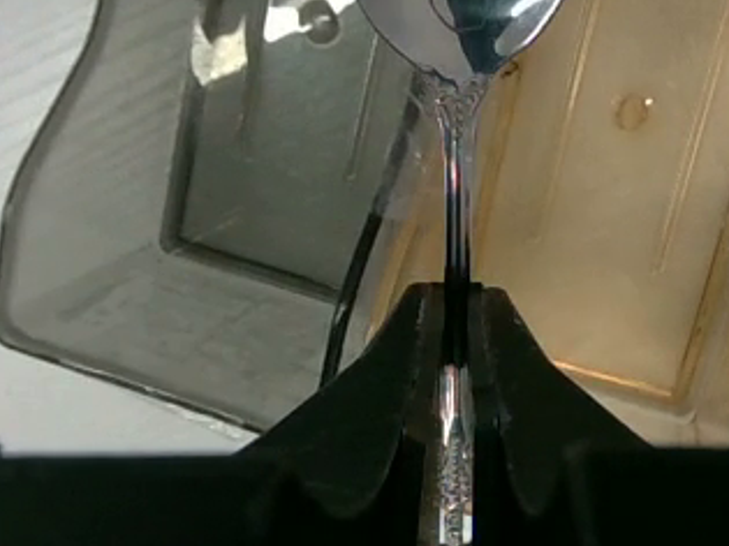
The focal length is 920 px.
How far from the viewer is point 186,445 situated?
281 mm

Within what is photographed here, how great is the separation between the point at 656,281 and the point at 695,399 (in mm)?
33

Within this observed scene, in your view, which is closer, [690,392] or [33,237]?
[33,237]

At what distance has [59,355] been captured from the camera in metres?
0.207

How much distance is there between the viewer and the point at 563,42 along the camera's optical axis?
0.217m

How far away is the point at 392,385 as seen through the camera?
10.1 centimetres

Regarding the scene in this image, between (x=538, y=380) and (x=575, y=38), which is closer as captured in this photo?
(x=538, y=380)

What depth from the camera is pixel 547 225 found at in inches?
9.10

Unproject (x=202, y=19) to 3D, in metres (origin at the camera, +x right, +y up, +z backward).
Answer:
(-0.043, 0.067, -0.241)

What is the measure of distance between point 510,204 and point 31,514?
0.205 metres

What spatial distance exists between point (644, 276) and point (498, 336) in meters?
0.126

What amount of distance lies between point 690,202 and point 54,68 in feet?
0.582

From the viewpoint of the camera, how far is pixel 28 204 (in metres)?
0.203

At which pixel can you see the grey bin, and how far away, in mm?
(163,45), 233 mm

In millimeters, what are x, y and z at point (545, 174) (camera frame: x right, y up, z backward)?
(46, 25, -228)

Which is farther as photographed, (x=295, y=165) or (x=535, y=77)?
(x=295, y=165)

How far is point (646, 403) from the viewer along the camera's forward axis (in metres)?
0.236

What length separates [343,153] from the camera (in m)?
0.242
